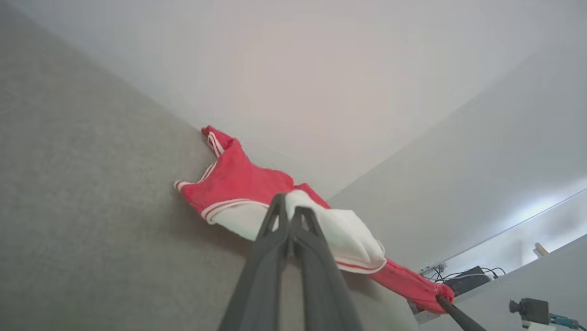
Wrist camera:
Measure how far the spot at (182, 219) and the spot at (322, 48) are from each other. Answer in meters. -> 0.402 m
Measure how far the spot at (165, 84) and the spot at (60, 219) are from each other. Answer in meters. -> 0.368 m
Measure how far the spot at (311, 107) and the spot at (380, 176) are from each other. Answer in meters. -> 0.328 m
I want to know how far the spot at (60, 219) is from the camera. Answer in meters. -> 0.150 m
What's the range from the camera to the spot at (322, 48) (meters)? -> 0.457 m
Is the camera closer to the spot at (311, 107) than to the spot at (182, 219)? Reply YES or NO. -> NO
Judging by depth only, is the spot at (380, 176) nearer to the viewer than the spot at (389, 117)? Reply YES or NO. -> NO
